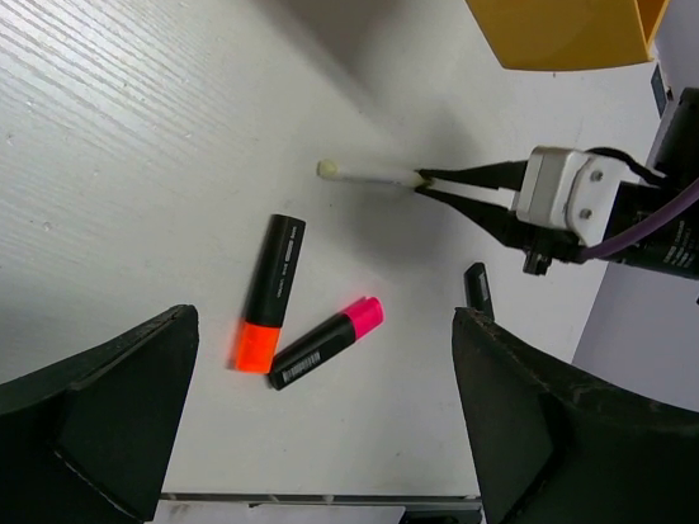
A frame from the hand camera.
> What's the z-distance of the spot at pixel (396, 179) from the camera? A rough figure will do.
It's 16 in away.
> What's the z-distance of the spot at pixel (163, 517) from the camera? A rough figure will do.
It's 12 in away.
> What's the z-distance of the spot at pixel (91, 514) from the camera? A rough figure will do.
It's 3 in away.
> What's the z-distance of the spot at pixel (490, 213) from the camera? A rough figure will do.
It's 14 in away.
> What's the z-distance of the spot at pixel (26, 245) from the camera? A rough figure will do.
It's 9 in away.
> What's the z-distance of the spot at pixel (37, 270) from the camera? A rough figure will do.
It's 9 in away.
